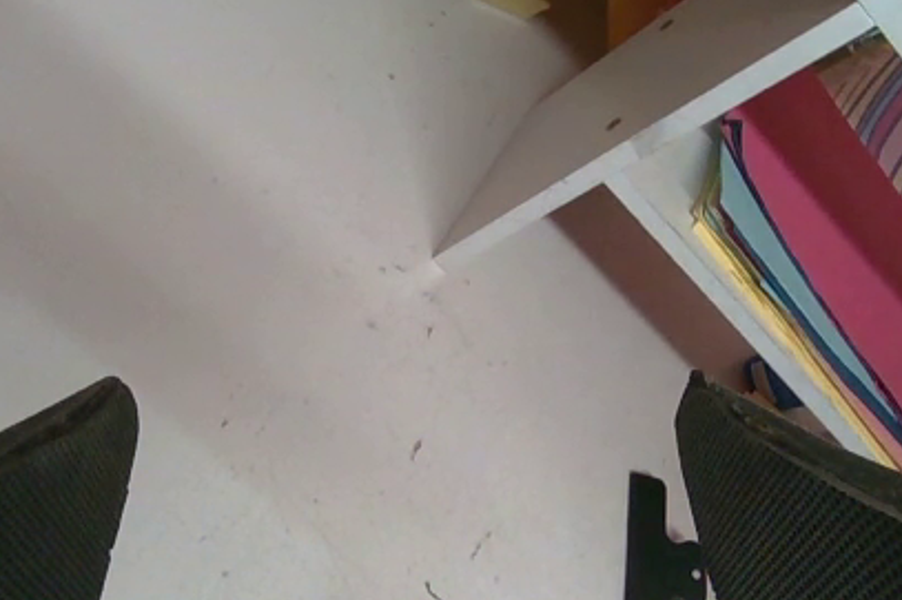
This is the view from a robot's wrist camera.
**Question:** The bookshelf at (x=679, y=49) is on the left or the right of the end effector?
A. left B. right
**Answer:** B. right

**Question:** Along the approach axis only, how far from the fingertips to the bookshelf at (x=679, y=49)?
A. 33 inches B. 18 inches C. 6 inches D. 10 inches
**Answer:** D. 10 inches

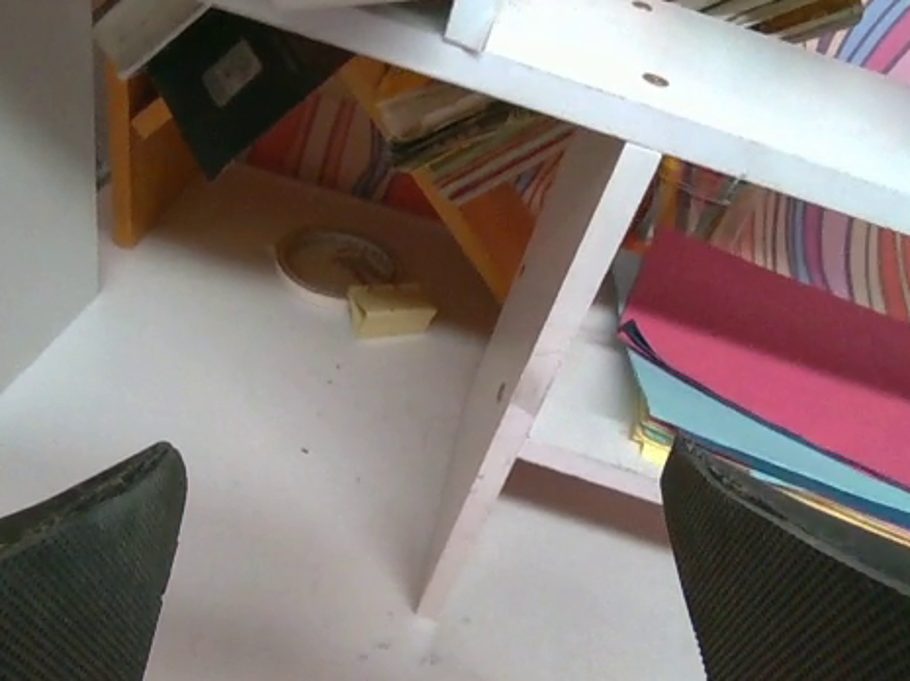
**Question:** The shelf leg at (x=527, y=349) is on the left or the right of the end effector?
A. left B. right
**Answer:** B. right

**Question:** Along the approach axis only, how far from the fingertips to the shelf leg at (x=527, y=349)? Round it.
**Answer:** 4 inches

